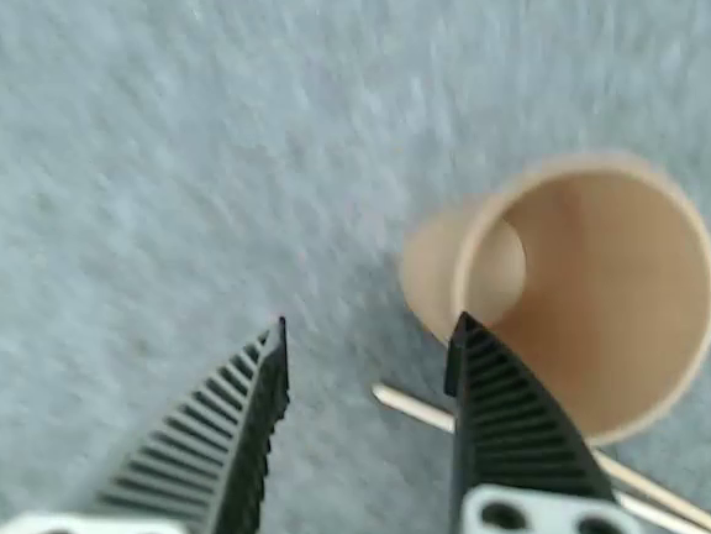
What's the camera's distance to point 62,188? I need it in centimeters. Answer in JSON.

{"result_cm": 19.9}

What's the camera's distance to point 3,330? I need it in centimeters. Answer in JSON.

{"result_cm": 20.2}

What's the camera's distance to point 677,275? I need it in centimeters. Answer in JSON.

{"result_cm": 15.8}

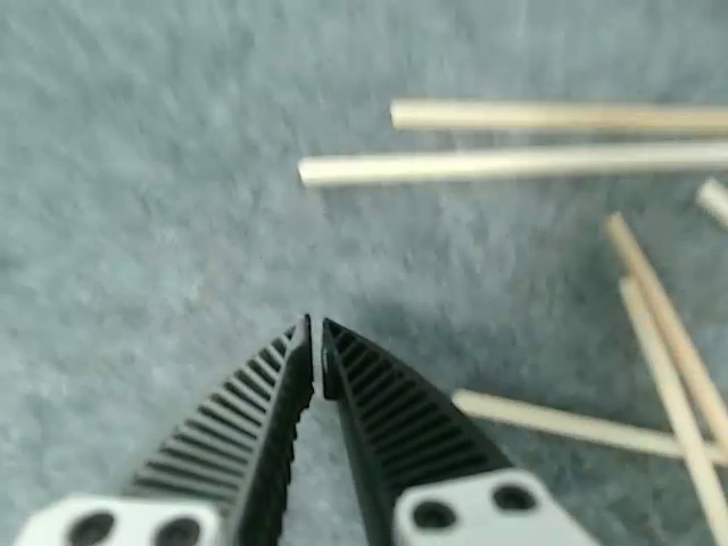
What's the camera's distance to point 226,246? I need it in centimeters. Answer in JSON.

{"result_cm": 14.7}

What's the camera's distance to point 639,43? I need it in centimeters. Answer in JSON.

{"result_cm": 15.7}

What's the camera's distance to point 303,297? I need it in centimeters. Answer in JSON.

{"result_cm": 14.6}

